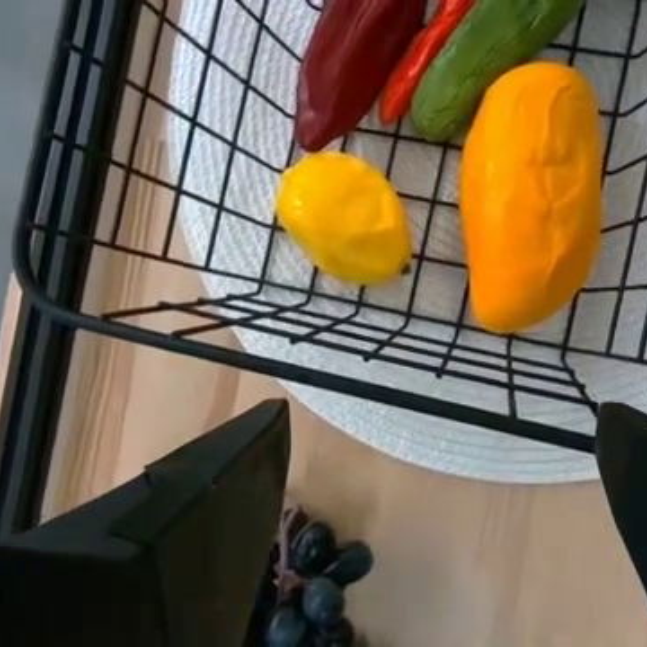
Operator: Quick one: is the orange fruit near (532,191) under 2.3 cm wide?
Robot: no
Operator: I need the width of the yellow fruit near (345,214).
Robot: 6.6 cm
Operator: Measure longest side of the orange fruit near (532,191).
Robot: 10.6 cm
